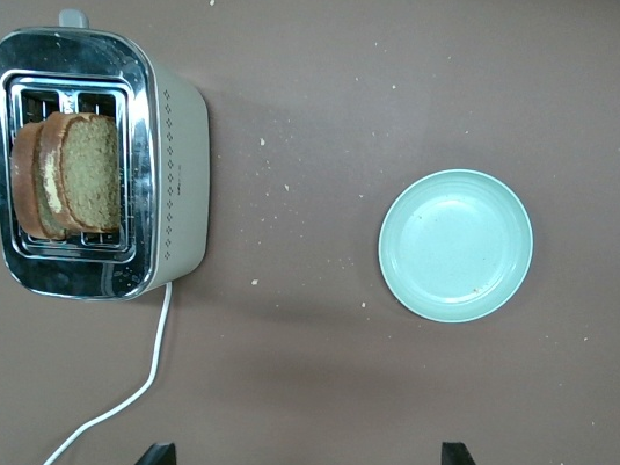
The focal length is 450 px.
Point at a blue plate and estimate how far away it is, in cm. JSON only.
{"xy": [457, 233], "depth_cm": 58.9}
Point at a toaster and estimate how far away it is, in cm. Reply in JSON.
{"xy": [68, 67], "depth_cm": 39.6}
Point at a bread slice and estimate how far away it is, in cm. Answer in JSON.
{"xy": [78, 154], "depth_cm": 38.7}
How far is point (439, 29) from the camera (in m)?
0.549
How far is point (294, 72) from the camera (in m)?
0.562
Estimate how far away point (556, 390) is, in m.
0.631
